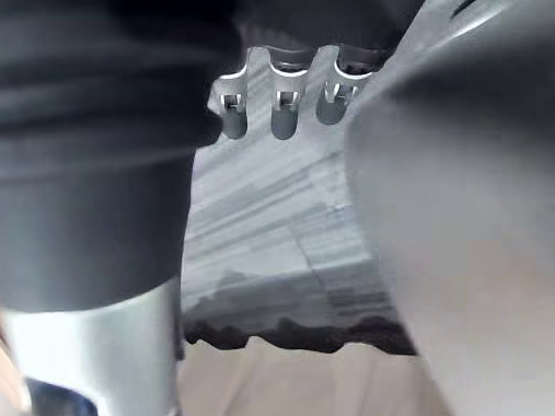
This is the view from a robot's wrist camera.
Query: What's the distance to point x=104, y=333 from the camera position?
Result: 0.063m.
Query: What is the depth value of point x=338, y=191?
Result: 0.649m.
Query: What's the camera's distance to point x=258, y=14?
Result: 0.101m.
